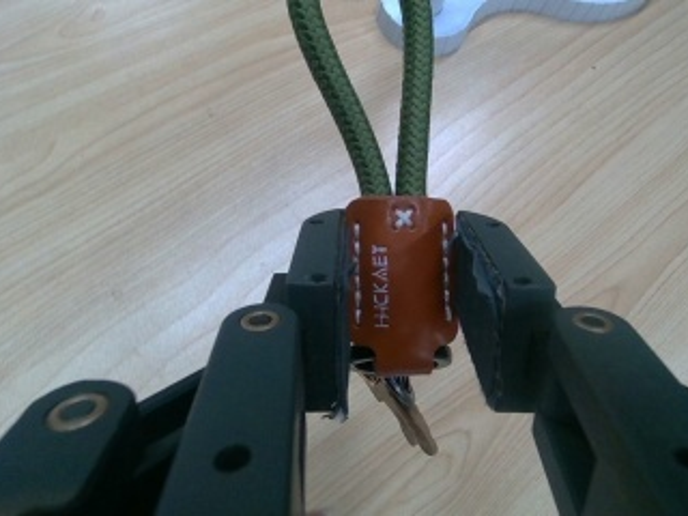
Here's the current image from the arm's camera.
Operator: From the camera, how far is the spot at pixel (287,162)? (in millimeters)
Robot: 251 millimeters
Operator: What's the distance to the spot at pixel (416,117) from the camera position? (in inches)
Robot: 4.7 inches
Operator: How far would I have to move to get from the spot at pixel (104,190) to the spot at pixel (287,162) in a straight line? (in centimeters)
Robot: 9.1 centimeters
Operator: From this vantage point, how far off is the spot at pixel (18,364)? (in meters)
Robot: 0.208 meters
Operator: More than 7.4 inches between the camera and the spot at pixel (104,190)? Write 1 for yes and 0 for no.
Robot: 1
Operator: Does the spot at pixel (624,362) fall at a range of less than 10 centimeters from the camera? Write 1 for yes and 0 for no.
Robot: 1
